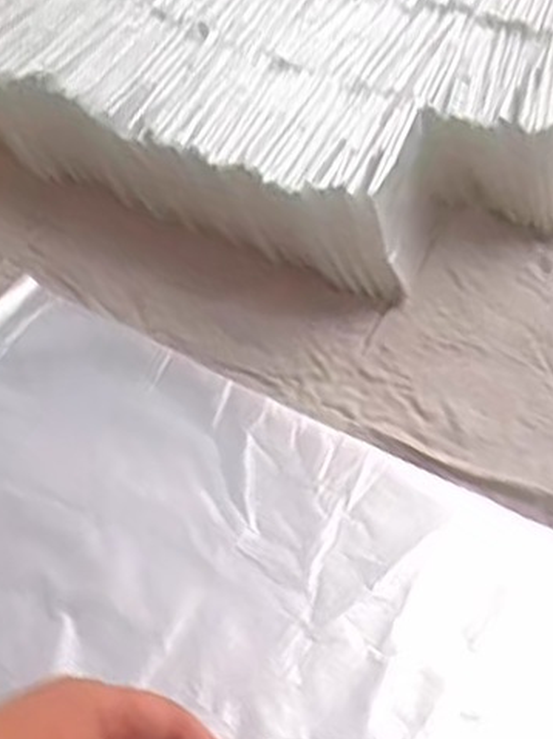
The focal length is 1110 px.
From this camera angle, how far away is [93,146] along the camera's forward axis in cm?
57.6

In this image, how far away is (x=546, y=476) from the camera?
48.2 centimetres

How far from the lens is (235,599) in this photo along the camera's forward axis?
1.397 feet

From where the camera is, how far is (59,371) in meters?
0.50

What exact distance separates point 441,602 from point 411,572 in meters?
0.02

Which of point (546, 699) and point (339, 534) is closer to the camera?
point (546, 699)

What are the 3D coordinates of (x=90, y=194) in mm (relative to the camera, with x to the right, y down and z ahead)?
(-99, -92, 596)

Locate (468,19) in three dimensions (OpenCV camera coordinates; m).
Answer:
(0.104, -0.189, 0.630)

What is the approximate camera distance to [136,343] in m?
0.52

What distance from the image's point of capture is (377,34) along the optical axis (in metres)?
0.62

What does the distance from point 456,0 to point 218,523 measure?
0.35m

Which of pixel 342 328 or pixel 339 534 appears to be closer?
pixel 339 534

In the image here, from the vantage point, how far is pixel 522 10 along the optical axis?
0.64 metres

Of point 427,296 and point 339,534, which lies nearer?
point 339,534

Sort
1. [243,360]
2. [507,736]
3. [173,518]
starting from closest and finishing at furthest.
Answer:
[507,736]
[173,518]
[243,360]

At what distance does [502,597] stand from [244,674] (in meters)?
0.11

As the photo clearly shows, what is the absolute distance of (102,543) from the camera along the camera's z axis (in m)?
0.44

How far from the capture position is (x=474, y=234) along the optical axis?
1.964ft

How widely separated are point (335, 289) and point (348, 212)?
43 mm

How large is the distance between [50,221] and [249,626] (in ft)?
0.86

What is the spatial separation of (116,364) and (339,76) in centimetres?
19.9

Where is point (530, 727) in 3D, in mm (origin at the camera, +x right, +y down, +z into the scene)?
(92, 129, 398)

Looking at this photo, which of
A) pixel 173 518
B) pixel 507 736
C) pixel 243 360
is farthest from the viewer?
pixel 243 360
